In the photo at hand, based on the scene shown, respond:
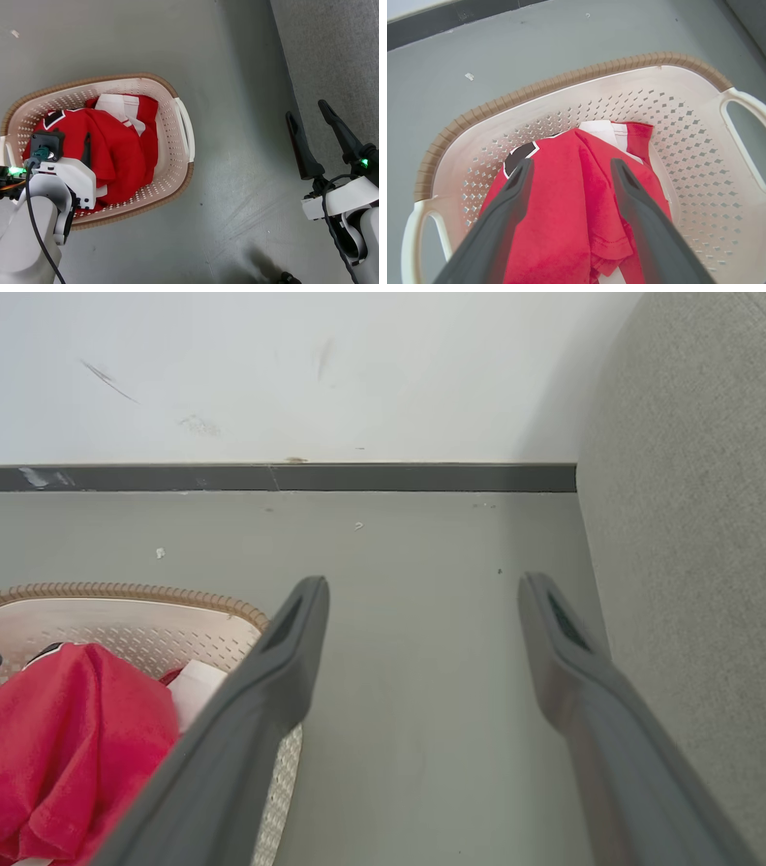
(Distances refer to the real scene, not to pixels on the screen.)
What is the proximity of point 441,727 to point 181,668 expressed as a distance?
9.44 inches

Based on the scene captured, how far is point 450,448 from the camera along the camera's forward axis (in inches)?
21.52

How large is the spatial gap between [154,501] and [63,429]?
0.428ft

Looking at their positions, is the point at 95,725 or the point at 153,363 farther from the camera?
the point at 153,363

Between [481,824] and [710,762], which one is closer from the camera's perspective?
[710,762]

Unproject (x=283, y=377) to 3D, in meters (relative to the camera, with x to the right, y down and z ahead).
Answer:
(-0.101, -0.207, 0.495)

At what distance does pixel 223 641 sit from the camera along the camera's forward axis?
39.0 cm

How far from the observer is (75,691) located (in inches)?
13.39

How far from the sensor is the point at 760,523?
0.183 meters

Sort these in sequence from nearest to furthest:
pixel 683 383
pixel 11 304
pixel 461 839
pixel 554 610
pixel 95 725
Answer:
pixel 554 610, pixel 683 383, pixel 95 725, pixel 461 839, pixel 11 304

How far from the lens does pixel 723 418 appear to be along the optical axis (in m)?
0.210

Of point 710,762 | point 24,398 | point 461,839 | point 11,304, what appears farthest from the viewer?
point 24,398

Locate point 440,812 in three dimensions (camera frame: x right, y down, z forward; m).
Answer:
(0.046, 0.189, 0.396)

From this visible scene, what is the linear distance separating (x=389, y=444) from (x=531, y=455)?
161 millimetres

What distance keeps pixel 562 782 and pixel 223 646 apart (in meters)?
0.301

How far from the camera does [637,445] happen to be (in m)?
0.285

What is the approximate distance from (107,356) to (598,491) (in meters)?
0.497

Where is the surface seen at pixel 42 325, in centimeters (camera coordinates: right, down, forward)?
(-34.0, -25.3, 47.9)

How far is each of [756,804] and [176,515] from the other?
627 mm

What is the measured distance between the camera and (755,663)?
0.179m

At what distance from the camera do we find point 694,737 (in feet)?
0.707

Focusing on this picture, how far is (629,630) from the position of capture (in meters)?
0.291

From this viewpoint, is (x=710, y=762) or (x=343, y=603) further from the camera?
(x=343, y=603)
